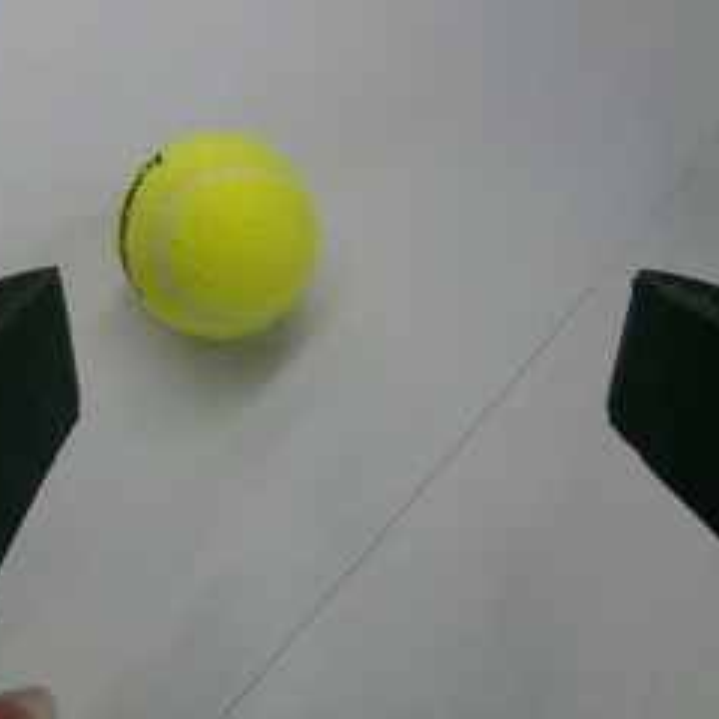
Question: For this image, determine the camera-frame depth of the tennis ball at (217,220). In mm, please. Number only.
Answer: 188

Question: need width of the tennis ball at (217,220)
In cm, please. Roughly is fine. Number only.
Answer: 6

